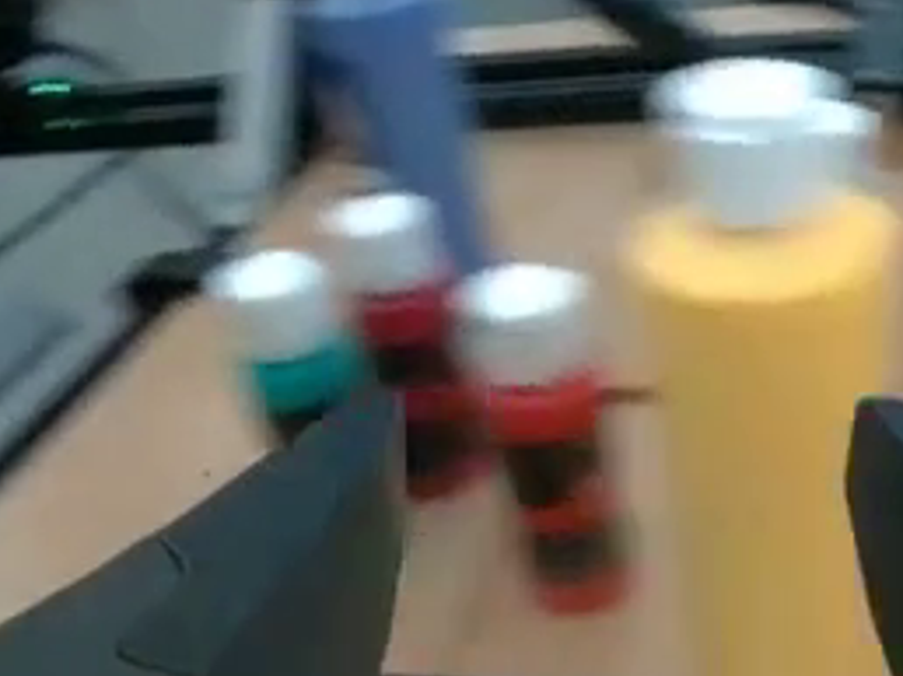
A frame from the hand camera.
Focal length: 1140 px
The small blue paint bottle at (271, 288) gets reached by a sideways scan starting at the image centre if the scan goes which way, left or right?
Left

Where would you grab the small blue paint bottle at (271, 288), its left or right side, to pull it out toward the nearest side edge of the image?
Left

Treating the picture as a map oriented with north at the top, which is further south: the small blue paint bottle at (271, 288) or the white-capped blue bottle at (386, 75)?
The small blue paint bottle

